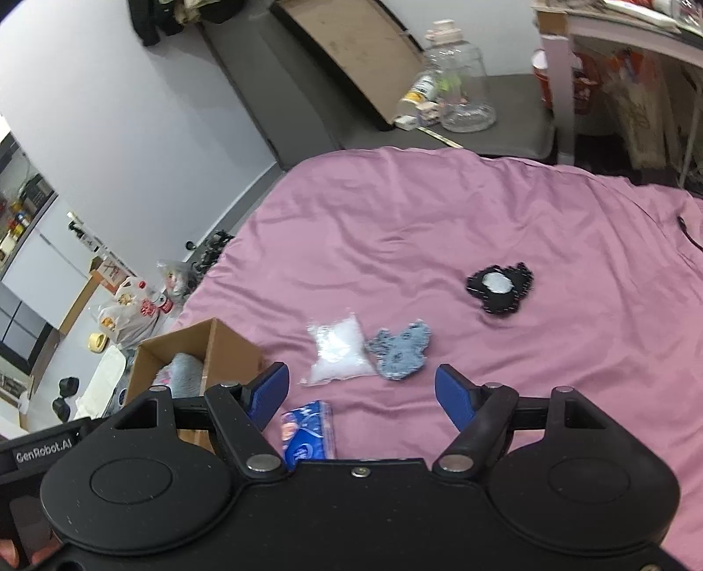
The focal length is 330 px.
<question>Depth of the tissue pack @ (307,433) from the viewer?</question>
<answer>Its depth is about 282 mm.</answer>
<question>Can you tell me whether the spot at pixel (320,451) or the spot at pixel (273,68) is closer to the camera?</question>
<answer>That would be the spot at pixel (320,451).</answer>
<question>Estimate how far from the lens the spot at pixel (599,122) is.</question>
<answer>The spot at pixel (599,122) sits about 607 mm away.</answer>
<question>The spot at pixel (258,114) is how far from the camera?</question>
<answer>I'd estimate 1391 mm.</answer>
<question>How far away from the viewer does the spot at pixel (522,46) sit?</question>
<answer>The depth is 596 mm.</answer>
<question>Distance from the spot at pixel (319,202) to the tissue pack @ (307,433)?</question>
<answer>They're about 364 mm apart.</answer>
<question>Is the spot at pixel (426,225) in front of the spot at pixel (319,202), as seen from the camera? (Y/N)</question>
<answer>Y</answer>
